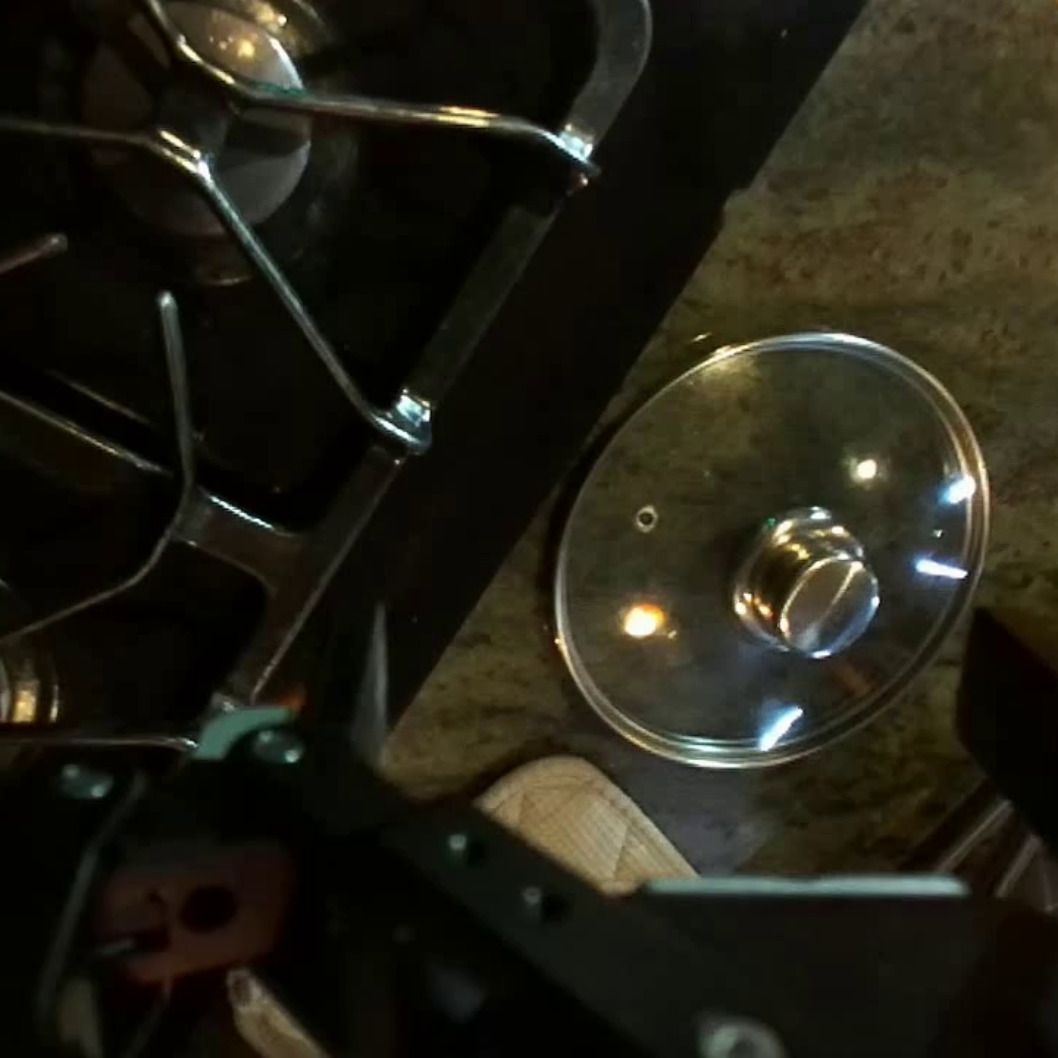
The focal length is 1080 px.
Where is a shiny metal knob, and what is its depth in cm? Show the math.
Pixel: (804, 589)
Opposite edges: (755, 538), (855, 638)
Apparent size = √((855 − 755)² + (638 − 538)²) = 141 px
True size ≈ 5.4 cm
Depth = focal length × true size ÷ apparent size = 1080 × 5.4 ÷ 141 = 41.4 cm
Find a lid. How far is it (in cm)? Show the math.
Pixel: (779, 523)
Opposite edges: (612, 726), (926, 373)
Apparent size = √((926 − 612)² + (726 − 373)²) = 472 px
True size ≈ 19.4 cm
Depth = focal length × true size ÷ apparent size = 1080 × 19.4 ÷ 472 = 44.4 cm
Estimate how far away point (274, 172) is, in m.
0.334
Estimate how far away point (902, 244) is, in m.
0.422
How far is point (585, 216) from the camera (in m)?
0.390
